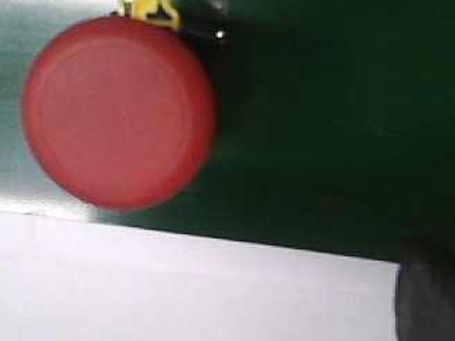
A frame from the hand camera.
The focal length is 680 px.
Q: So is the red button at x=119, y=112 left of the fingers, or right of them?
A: Left
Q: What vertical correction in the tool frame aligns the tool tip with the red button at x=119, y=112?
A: 1.0 inches up
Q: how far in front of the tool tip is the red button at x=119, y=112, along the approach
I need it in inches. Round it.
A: 1 inch
